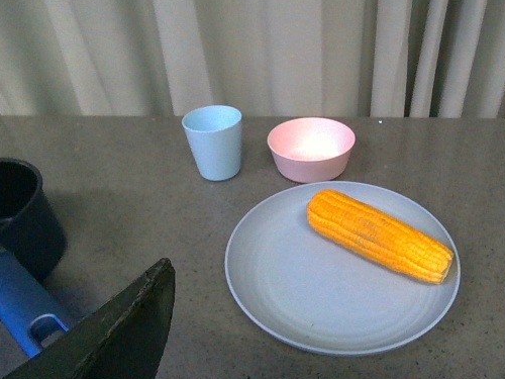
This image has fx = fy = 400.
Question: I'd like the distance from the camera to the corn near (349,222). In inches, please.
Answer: Somewhere near 15.9 in.

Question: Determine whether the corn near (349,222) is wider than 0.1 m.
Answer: No

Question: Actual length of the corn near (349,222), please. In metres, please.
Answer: About 0.155 m.

